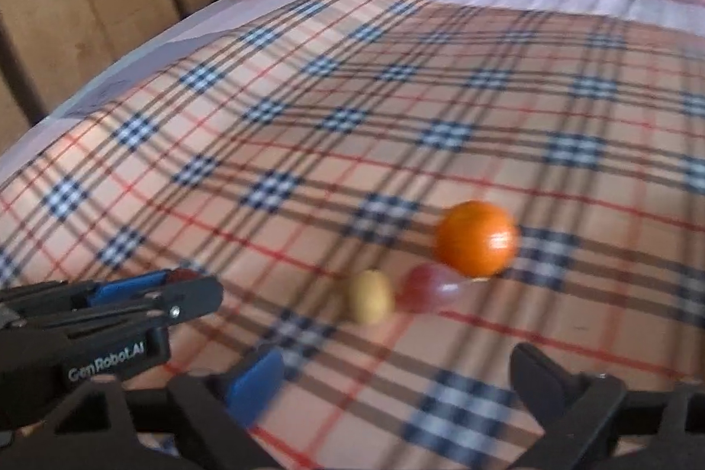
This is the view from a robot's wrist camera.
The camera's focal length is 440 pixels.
Ignoring perspective, the bigger of the bright orange tangerine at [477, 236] and the small olive-coloured fruit at [369, 290] is the bright orange tangerine.
In the frame, the small olive-coloured fruit at [369, 290] relative to the bright orange tangerine is on the left.
